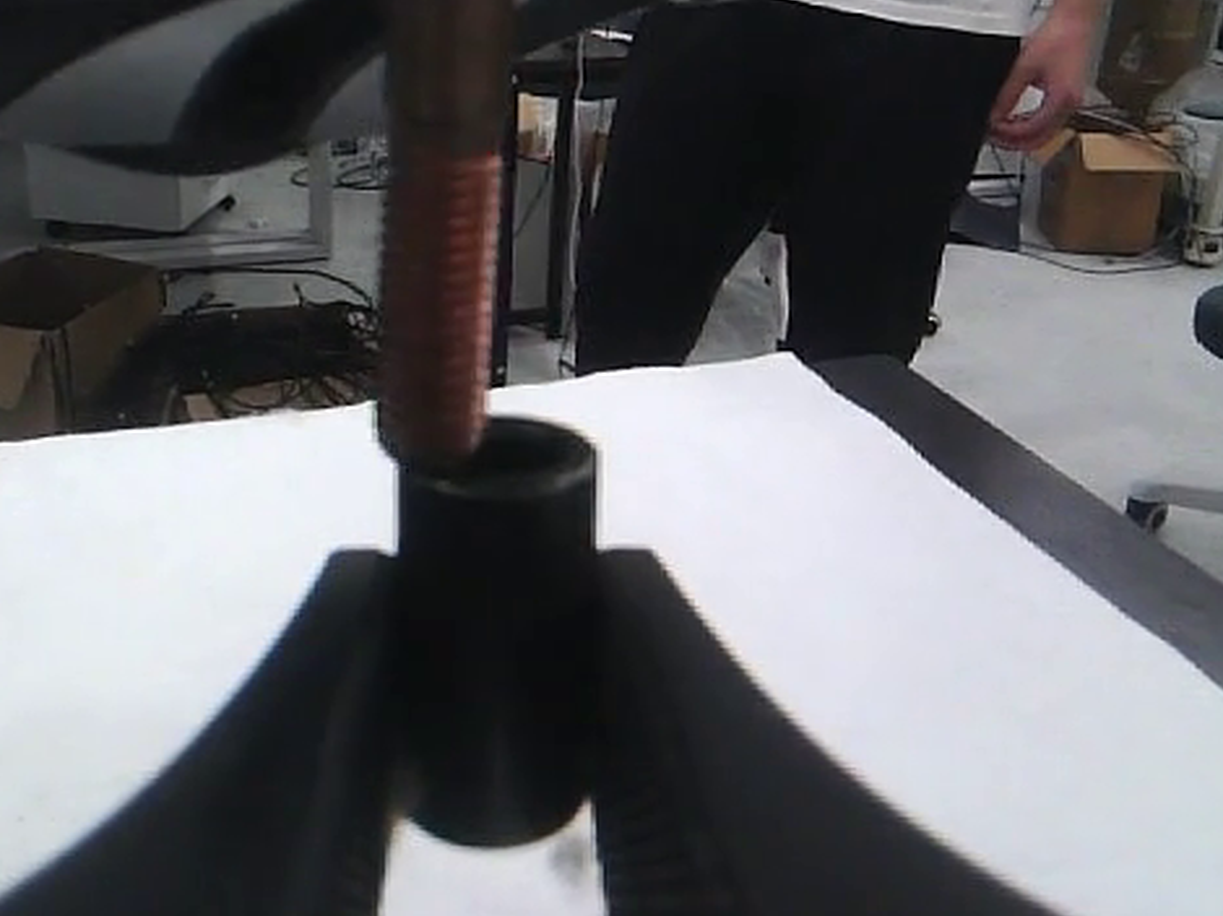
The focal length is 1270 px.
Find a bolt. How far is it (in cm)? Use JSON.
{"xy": [446, 222], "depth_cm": 10.0}
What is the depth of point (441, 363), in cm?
10.3
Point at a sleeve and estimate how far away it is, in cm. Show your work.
Pixel: (493, 623)
Endpoints: (483, 848), (508, 416)
Size in the image = sqrt((508 - 483)^2 + (848 - 416)^2) = 433 px
Physical size ≈ 3.6 cm
Distance = focal length * physical size / size in the image = 1270 * 3.6 / 433 = 10.6 cm
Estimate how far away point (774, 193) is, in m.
1.29
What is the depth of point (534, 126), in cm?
255.8
